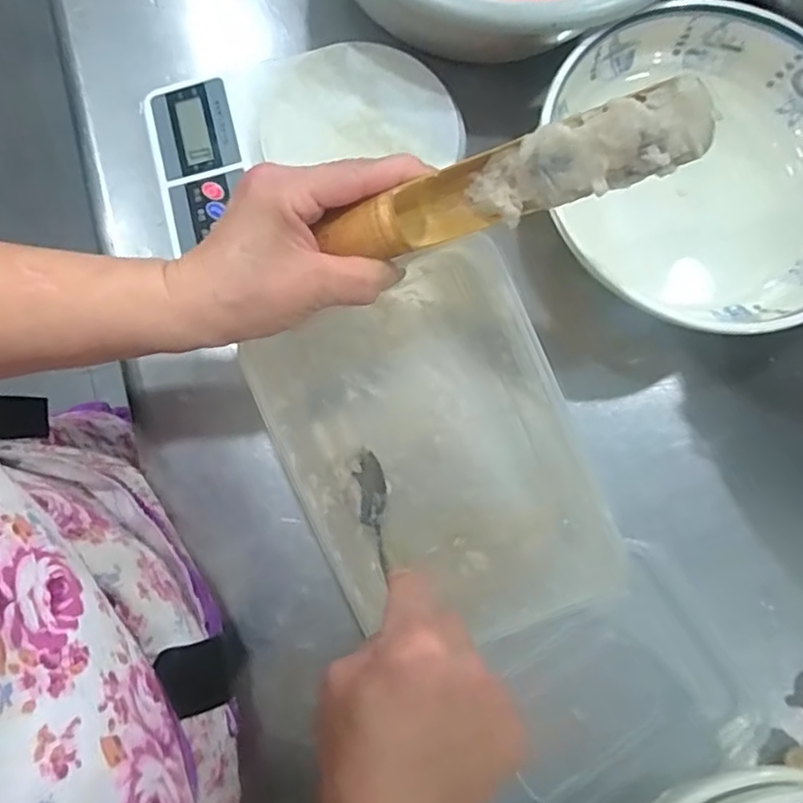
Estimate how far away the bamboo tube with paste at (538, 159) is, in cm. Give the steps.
Edge pixels: (323, 252), (714, 105)
True size ≈ 18.2 cm
Apparent size = sqrt((714 - 323)^2 + (252 - 105)^2) = 418 px
Focal length ≈ 630 px
Depth = focal length * true size / apparent size = 630 * 18.2 / 418 = 27.4 cm
